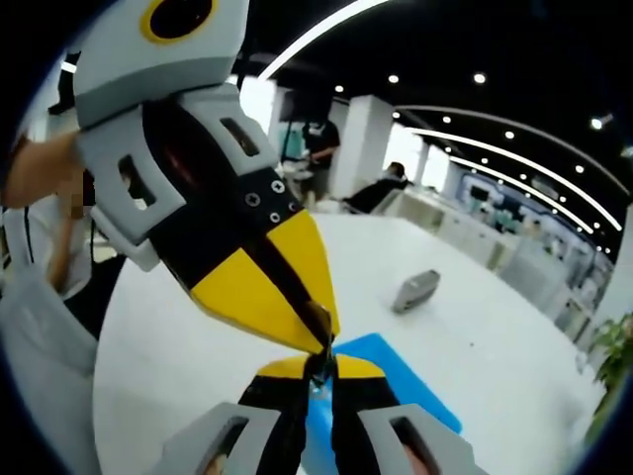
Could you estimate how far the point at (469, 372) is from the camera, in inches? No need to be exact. Around 10 inches
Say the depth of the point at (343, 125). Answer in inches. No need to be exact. Around 152 inches
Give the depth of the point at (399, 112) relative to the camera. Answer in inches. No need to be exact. Around 144 inches
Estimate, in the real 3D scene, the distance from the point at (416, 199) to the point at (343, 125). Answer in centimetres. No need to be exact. Around 233 centimetres
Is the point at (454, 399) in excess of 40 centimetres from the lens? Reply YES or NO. NO
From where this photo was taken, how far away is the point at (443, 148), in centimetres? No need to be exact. Around 456 centimetres
